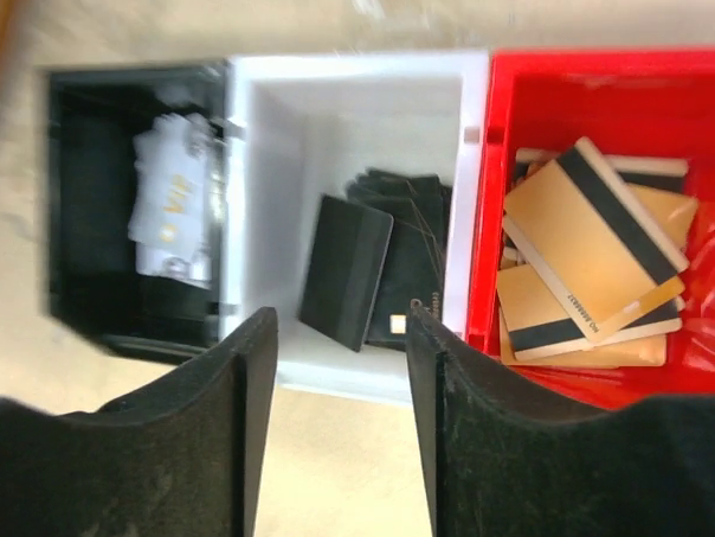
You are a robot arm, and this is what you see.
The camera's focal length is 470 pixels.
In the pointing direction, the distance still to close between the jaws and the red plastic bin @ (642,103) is 10.4 cm.
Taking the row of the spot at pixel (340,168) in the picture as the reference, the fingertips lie below it.
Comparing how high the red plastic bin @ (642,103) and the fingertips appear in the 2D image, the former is higher.
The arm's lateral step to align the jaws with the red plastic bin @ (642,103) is 13.5 cm right.
